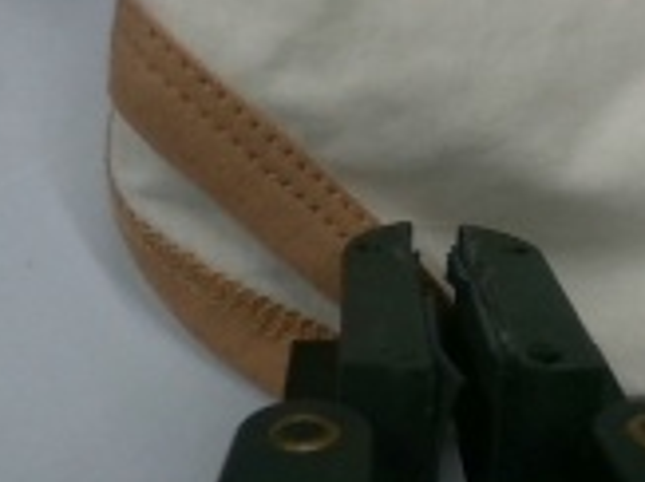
From the viewpoint of this photo, the spot at (385, 448) is 3 inches away.
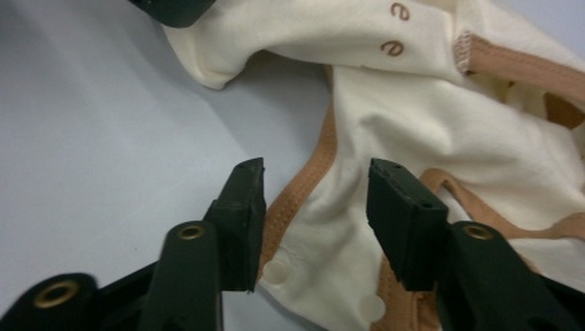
From the viewpoint of this photo, the spot at (323, 79) is 6 inches away.
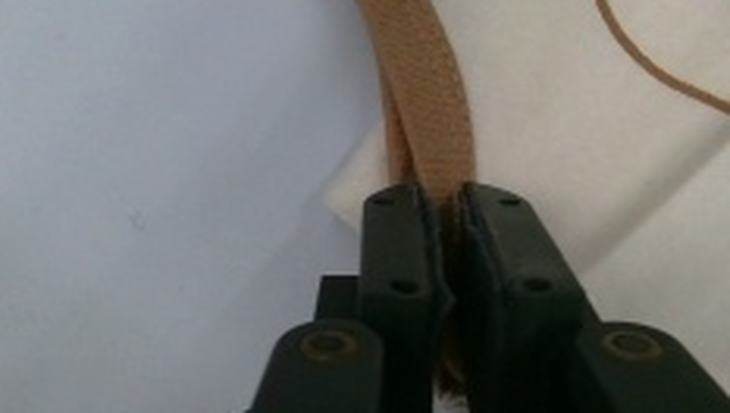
From the viewpoint of this photo, the spot at (280, 39) is 5 inches away.
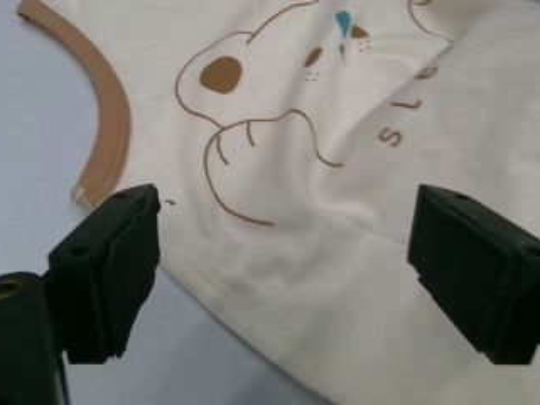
From the viewpoint of this photo, the spot at (270, 189) is 6 inches away.
